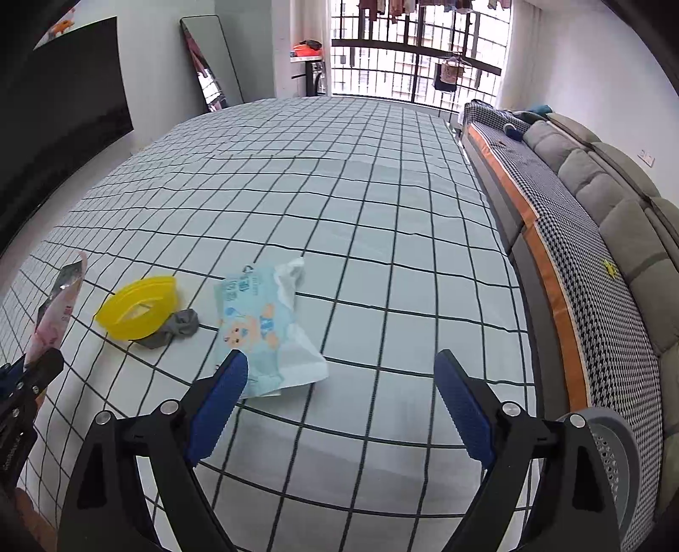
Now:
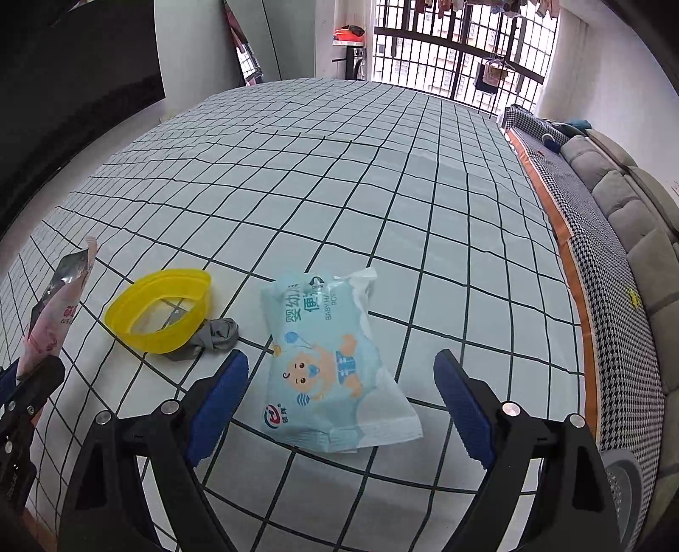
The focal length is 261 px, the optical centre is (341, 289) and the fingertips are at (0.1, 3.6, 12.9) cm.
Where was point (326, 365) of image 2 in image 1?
[253, 327]
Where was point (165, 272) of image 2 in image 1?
[141, 282]
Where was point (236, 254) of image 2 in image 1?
[197, 262]
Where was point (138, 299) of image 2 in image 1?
[121, 303]
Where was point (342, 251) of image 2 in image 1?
[280, 249]
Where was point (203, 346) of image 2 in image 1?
[172, 333]
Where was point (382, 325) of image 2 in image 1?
[310, 302]
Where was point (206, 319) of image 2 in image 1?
[173, 312]
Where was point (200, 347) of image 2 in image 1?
[170, 334]
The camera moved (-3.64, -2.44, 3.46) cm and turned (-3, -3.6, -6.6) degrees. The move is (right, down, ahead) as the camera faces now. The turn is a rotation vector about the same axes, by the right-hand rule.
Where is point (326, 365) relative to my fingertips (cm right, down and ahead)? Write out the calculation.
Same point in image 1: (253, 327)
Lens distortion: small
Corrected for the turn = (253, 327) rotated by (3, 3.6, 6.6) degrees = (268, 303)
Disparity in y = 303 − 365 = -62 px
Pixels from centre = 303 − 289 = 14 px
Depth = (focal length × move down − pixels from centre × move ahead) ÷ disparity = (261 × (-2.44) − 14 × 3.46) ÷ (-62) = (-636.84 − 48.44) ÷ (-62) = -685.28 ÷ (-62) = 11.1 cm
Right of the camera = (x − centre x) × depth ÷ focal length = (326 − 341) × 11.1 ÷ 261 = -0.6 cm
Down from the camera = (y − centre y) × depth ÷ focal length = (365 − 289) × 11.1 ÷ 261 = 3.2 cm
From the fingertips = (right, down, depth) − fingertips = (-0.6, 3.2, 11.1) − (0.1, 3.6, 12.9) = (-0.7, -0.4, -1.8) cm
Between the fingers? yes
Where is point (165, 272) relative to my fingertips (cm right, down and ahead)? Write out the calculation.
Same point in image 1: (141, 282)
Lens distortion: too large to triangulate
Depth by eye ≈ 15.8 cm
Right of the camera ≈ -12.8 cm
Down from the camera ≈ -1.2 cm
From the fingertips = (right, down, depth) − fingertips = (-12.8, -1.2, 15.8) − (0.1, 3.6, 12.9) = (-12.9, -4.8, 2.9) cm
Between the fingers? no
